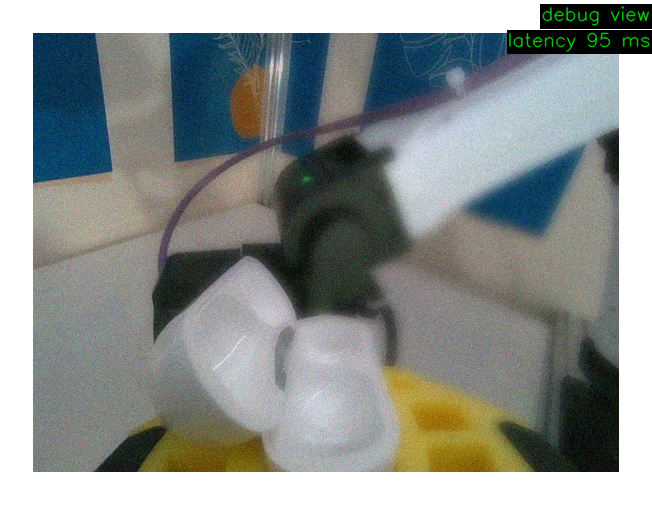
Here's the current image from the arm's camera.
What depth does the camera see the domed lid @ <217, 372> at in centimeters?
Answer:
5.4
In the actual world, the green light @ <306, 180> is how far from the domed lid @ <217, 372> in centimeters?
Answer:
15.1
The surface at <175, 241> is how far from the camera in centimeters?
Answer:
69.8
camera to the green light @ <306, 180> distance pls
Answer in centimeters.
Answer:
19.4
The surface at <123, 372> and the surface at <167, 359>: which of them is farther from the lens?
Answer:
surface at <123, 372>
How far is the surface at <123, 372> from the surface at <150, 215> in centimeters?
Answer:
39.1
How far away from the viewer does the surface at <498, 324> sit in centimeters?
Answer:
61.7
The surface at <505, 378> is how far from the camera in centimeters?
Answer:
50.0
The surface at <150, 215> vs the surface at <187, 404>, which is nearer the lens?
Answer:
surface at <187, 404>
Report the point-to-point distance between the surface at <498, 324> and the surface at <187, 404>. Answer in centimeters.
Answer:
65.6
